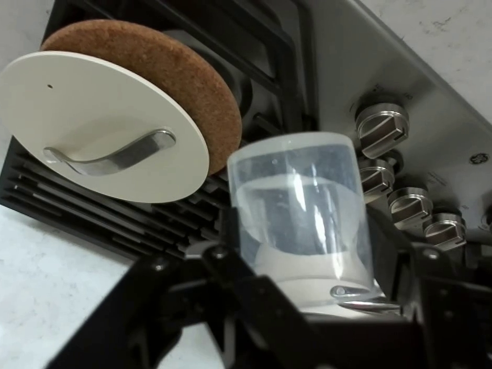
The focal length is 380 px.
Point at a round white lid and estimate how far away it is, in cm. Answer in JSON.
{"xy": [89, 115], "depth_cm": 33.4}
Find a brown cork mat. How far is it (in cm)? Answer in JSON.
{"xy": [189, 78], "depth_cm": 28.9}
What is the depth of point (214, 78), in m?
0.29
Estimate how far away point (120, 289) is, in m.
0.10
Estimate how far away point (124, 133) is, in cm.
34.1
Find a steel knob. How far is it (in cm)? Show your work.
Position in the image: (383, 128)
Edge pixels: (377, 104), (389, 151)
Span in the image = √((389 - 377)² + (151 - 104)²) = 49 px
Real span ≈ 4.1 cm
Depth = focal length · real span / span in the image = 380 · 4.1 / 49 = 31.8 cm
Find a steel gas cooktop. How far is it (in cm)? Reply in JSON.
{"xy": [441, 120], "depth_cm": 33.9}
